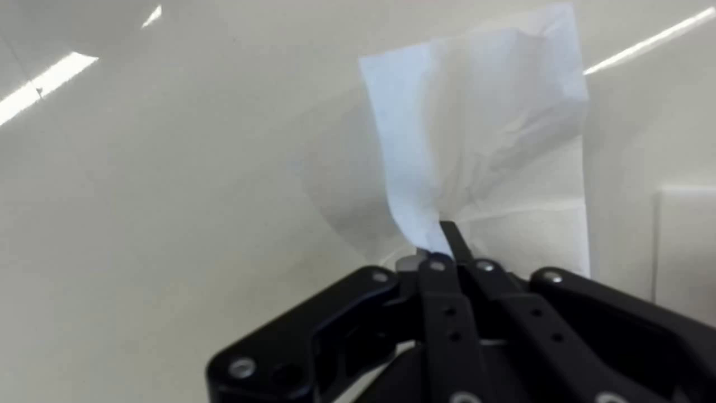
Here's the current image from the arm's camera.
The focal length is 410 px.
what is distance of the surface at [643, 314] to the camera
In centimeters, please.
10.3
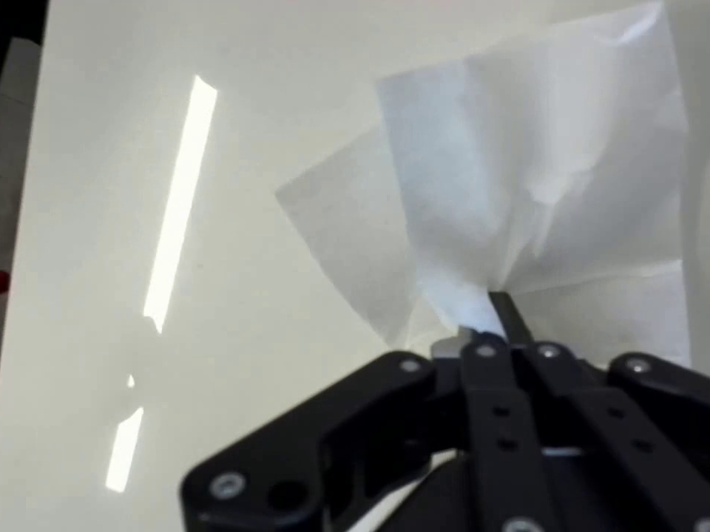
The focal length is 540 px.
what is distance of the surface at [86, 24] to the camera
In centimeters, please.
20.1
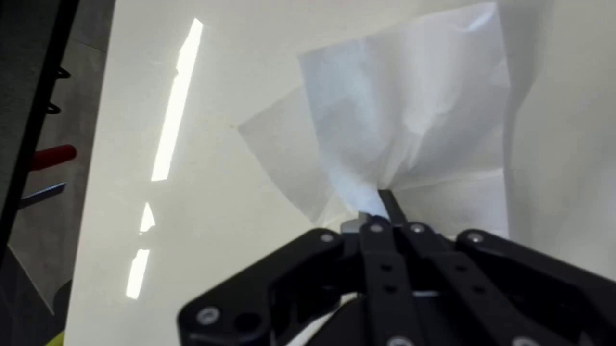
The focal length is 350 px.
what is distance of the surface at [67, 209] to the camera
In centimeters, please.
147.4
